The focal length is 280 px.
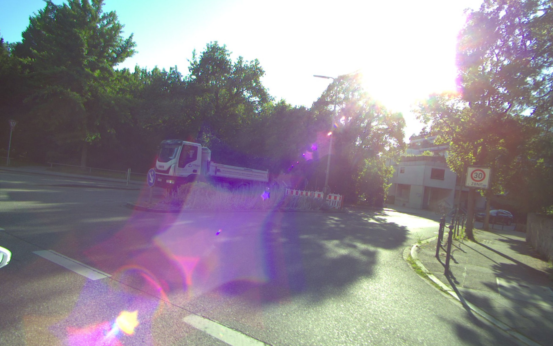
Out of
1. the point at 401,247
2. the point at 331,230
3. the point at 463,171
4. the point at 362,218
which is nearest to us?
the point at 401,247

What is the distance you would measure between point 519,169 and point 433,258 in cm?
905

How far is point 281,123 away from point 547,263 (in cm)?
1974

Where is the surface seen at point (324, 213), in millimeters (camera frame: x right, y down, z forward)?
(2710, 1835, 16637)

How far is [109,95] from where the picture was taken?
2515cm

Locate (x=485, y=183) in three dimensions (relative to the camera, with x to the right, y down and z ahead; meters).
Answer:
(8.82, 0.12, 12.07)

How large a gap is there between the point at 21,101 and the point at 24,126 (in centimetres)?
244

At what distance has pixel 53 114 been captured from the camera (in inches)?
840

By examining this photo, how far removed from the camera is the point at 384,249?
8.24 meters

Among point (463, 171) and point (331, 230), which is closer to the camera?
point (331, 230)

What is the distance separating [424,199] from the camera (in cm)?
4063

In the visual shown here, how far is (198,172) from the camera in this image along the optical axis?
1436 centimetres

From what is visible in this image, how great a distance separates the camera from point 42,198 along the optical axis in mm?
9063

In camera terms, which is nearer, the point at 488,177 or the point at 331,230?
the point at 331,230

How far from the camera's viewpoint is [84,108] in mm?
23337

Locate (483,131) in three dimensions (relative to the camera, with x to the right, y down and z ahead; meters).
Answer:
(7.81, -1.80, 10.80)

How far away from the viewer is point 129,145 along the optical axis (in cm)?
3117

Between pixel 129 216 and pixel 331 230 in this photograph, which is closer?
pixel 129 216

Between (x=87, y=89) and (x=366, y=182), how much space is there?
84.4 feet

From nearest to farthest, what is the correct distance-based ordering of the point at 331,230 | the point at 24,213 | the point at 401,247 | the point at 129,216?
1. the point at 24,213
2. the point at 129,216
3. the point at 401,247
4. the point at 331,230

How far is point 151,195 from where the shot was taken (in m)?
14.8

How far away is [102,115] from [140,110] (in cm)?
531

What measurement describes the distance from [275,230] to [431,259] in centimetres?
437
